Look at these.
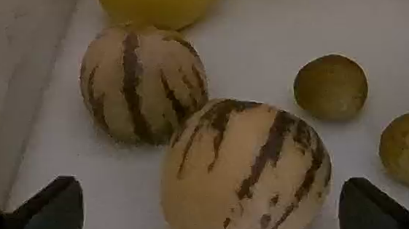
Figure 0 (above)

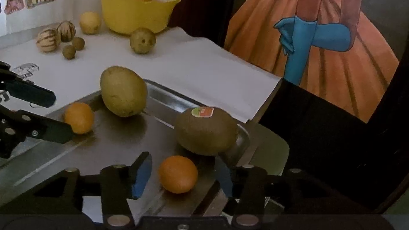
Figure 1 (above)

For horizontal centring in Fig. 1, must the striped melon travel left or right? right
